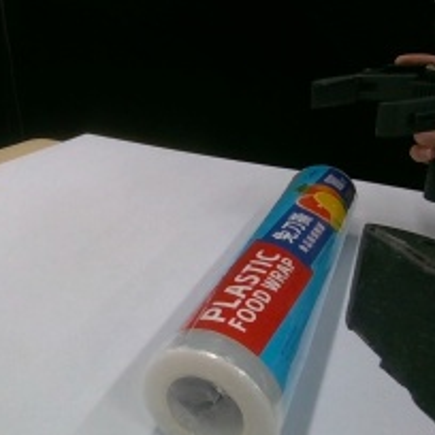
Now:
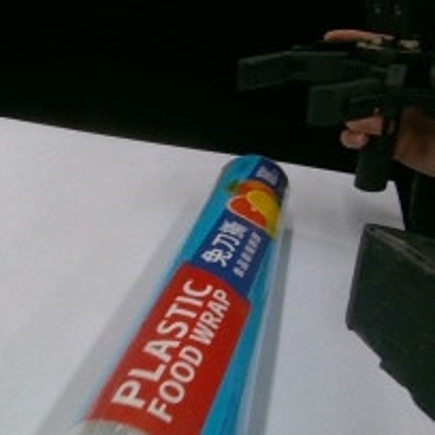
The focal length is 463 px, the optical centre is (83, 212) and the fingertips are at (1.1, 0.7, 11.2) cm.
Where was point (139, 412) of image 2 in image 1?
[220, 323]
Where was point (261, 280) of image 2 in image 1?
[323, 258]
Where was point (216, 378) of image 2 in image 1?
[281, 313]
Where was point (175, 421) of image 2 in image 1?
[248, 331]
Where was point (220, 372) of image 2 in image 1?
[285, 309]
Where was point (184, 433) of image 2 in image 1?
[255, 340]
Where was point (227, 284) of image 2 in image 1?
[292, 254]
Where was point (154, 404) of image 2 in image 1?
[231, 320]
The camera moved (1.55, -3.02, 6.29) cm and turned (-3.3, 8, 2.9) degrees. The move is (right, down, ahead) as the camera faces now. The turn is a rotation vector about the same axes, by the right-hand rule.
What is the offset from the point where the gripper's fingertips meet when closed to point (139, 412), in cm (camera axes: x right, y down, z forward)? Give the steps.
Same point in image 1: (220, 323)
Lens distortion: small
Corrected for the turn = (220, 323) rotated by (3.3, -8, -2.9) degrees = (155, 287)
Parallax in y = 287 - 412 = -125 px
Pixels from centre = 287 - 212 = 75 px
Depth = (focal length * move down - pixels from centre * move ahead) / parallax = (463 * (-3.02) - 75 * 6.29) / (-125) = (-1398.26 - 471.75) / (-125) = -1870.01 / (-125) = 15.0 cm
Right of the camera = (x - centre x) * depth / focal length = (139 - 83) * 15.0 / 463 = 1.8 cm
Down from the camera = (y - centre y) * depth / focal length = (412 - 212) * 15.0 / 463 = 6.5 cm
From the fingertips = (right, down, depth) - fingertips = (1.8, 6.5, 15.0) - (1.1, 0.7, 11.2) = (0.7, 5.8, 3.8) cm
Between the fingers? no
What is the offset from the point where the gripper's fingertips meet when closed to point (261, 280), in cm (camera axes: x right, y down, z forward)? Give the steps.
Same point in image 1: (323, 258)
Lens distortion: small
Corrected for the turn = (323, 258) rotated by (3.3, -8, -2.9) degrees = (247, 219)
Parallax in y = 219 - 280 = -61 px
Pixels from centre = 219 - 212 = 7 px
Depth = (focal length * move down - pixels from centre * move ahead) / parallax = (463 * (-3.02) - 7 * 6.29) / (-61) = (-1398.26 - 44.03) / (-61) = -1442.29 / (-61) = 23.6 cm
Right of the camera = (x - centre x) * depth / focal length = (261 - 83) * 23.6 / 463 = 9.1 cm
Down from the camera = (y - centre y) * depth / focal length = (280 - 212) * 23.6 / 463 = 3.5 cm
From the fingertips = (right, down, depth) - fingertips = (9.1, 3.5, 23.6) - (1.1, 0.7, 11.2) = (8.0, 2.8, 12.4) cm
Between the fingers? no
